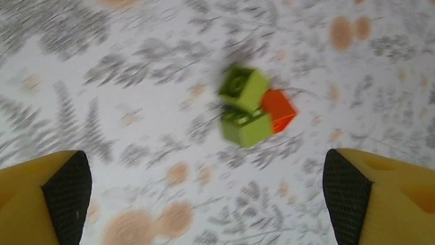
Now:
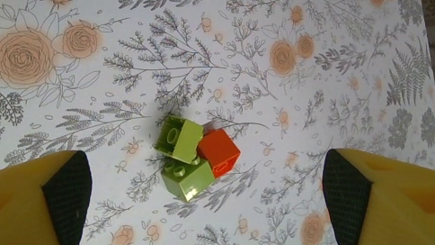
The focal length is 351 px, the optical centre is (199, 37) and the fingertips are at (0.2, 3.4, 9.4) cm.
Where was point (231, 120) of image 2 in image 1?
[288, 83]
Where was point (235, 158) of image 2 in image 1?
[290, 118]
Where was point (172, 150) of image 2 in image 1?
[237, 97]
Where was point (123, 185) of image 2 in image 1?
[184, 123]
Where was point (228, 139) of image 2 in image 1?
[284, 100]
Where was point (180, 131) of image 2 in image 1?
[246, 79]
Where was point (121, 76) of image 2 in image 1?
[197, 17]
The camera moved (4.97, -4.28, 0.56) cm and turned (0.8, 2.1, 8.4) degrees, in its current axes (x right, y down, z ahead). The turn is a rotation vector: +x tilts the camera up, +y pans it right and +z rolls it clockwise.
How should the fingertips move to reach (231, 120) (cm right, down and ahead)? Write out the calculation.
Same point in image 1: (288, 83)
Lens distortion: small
Without the rotation = (288, 83) rotated by (-0.8, -2.1, -8.4) degrees = (281, 75)
Parallax in x = 281 − 231 = 50 px
Pixels from centre = 281 − 199 = 82 px
Depth = (focal length × move right − pixels from centre × move ahead) ÷ parallax = (351 × 4.97 − 82 × 0.56) ÷ 50 = (1744.47 − 45.92) ÷ 50 = 1698.55 ÷ 50 = 34.0 cm
Right of the camera = (x − centre x) × depth ÷ focal length = (231 − 199) × 34.0 ÷ 351 = 3.1 cm
Down from the camera = (y − centre y) × depth ÷ focal length = (120 − 37) × 34.0 ÷ 351 = 8.0 cm
From the fingertips = (right, down, depth) − fingertips = (3.1, 8.0, 34.0) − (0.2, 3.4, 9.4) = (2.9, 4.6, 24.6) cm
Is that point where the fingertips would close? no
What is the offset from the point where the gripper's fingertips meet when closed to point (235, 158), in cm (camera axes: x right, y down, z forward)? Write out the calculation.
Same point in image 1: (290, 118)
Lens distortion: small
Without the rotation = (290, 118) rotated by (-0.8, -2.1, -8.4) degrees = (288, 109)
Parallax in x = 288 − 235 = 53 px
Pixels from centre = 288 − 199 = 89 px
Depth = (focal length × move right − pixels from centre × move ahead) ÷ parallax = (351 × 4.97 − 89 × 0.56) ÷ 53 = (1744.47 − 49.84) ÷ 53 = 1694.63 ÷ 53 = 32.0 cm
Right of the camera = (x − centre x) × depth ÷ focal length = (235 − 199) × 32.0 ÷ 351 = 3.3 cm
Down from the camera = (y − centre y) × depth ÷ focal length = (158 − 37) × 32.0 ÷ 351 = 11.0 cm
From the fingertips = (right, down, depth) − fingertips = (3.3, 11.0, 32.0) − (0.2, 3.4, 9.4) = (3.1, 7.6, 22.6) cm
Is that point where the fingertips would close? no
